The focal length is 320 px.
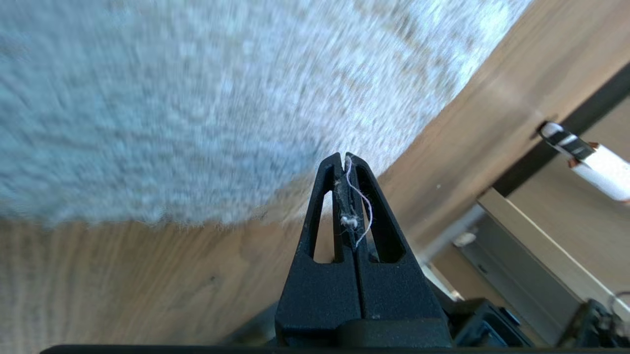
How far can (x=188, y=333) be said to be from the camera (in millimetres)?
341

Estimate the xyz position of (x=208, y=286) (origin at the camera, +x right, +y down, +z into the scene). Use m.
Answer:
(-0.094, 0.095, 0.283)

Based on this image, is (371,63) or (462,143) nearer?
(371,63)

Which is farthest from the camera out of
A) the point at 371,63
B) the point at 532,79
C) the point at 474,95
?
the point at 532,79

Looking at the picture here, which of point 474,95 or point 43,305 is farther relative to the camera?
point 474,95

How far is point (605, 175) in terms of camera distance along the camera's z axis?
2.351 feet

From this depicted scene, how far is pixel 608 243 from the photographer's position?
2.974ft

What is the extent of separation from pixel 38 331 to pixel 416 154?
13.03 inches

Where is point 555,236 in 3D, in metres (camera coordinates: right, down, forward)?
(0.772, 0.181, 1.015)

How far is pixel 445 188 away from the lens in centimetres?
57.8

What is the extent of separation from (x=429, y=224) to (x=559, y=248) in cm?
53.4

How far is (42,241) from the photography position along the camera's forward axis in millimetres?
137

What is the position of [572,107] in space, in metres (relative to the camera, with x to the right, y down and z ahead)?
(0.678, -0.191, 0.834)

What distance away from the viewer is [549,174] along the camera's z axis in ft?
3.347

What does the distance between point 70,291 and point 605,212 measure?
4.044ft

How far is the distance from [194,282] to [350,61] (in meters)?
0.216

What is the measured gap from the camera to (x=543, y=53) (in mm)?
335

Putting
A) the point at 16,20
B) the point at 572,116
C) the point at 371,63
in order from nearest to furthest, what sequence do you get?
the point at 16,20, the point at 371,63, the point at 572,116

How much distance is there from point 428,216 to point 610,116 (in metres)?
0.649

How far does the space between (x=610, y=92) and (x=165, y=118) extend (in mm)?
1182

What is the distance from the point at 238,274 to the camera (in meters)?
0.300

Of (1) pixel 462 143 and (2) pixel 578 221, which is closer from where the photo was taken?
(1) pixel 462 143

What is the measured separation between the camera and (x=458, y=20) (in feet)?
0.507
